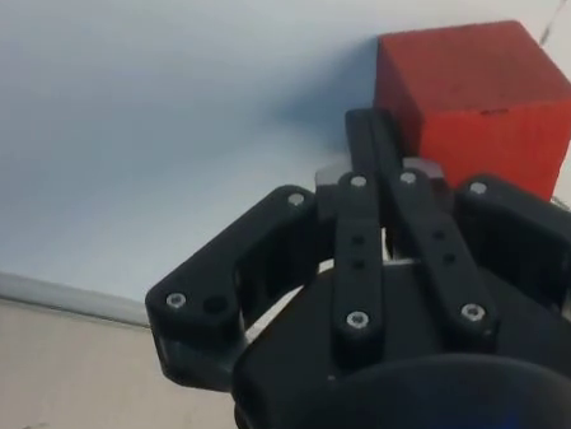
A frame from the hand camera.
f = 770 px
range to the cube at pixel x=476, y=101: 21.6 centimetres
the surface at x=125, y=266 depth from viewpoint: 32.0 centimetres
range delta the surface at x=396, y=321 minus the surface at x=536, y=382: 2.6 centimetres
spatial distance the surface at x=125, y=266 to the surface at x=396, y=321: 19.7 centimetres
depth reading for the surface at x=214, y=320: 15.3 centimetres
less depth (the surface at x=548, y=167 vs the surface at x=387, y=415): the surface at x=387, y=415
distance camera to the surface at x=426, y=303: 14.8 centimetres
